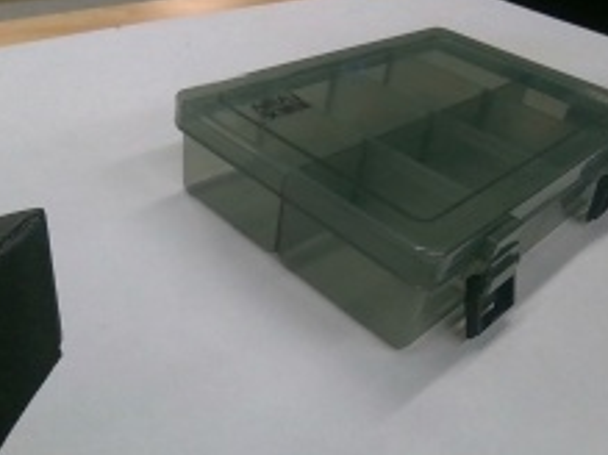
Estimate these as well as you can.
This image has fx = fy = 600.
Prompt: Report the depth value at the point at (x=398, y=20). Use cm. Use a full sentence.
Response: Along the camera's viewing axis, the point at (x=398, y=20) is 52.8 cm out.

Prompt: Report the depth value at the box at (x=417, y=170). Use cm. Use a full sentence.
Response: Along the camera's viewing axis, the box at (x=417, y=170) is 22.4 cm out.

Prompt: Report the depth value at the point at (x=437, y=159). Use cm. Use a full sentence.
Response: Along the camera's viewing axis, the point at (x=437, y=159) is 26.2 cm out.

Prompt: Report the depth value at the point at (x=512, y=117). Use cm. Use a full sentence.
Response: Along the camera's viewing axis, the point at (x=512, y=117) is 29.5 cm out.

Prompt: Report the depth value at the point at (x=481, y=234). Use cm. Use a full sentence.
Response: Along the camera's viewing axis, the point at (x=481, y=234) is 20.2 cm out.

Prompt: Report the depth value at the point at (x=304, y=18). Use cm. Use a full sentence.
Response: Along the camera's viewing axis, the point at (x=304, y=18) is 50.2 cm out.

